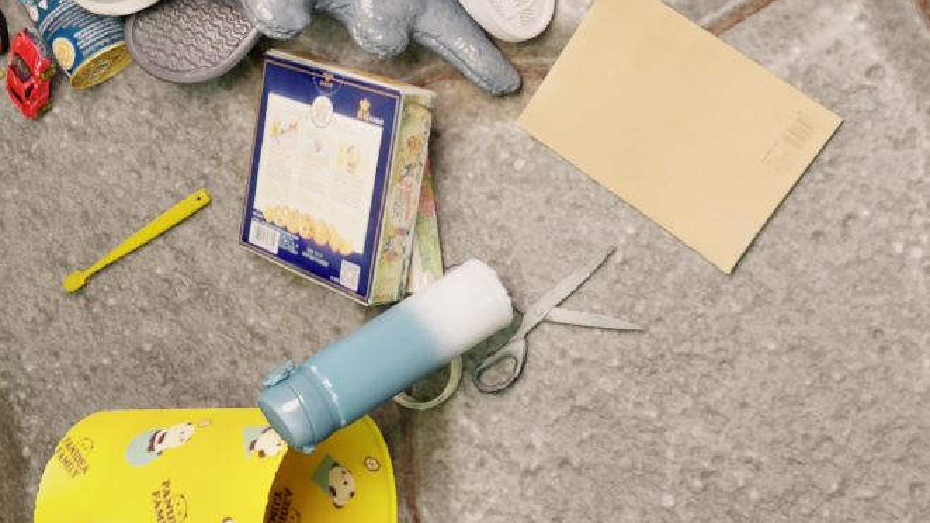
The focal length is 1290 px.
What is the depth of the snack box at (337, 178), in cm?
110.3
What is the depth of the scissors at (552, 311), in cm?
109.3
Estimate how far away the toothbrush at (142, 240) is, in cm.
125.2
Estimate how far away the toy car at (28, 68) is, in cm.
124.5
